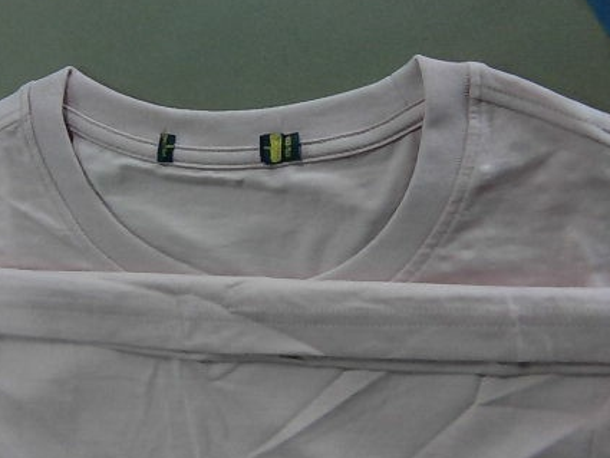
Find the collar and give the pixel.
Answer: (230,129)
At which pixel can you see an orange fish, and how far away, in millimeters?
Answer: I'd need a view that shows the orange fish, and this one doesn't.
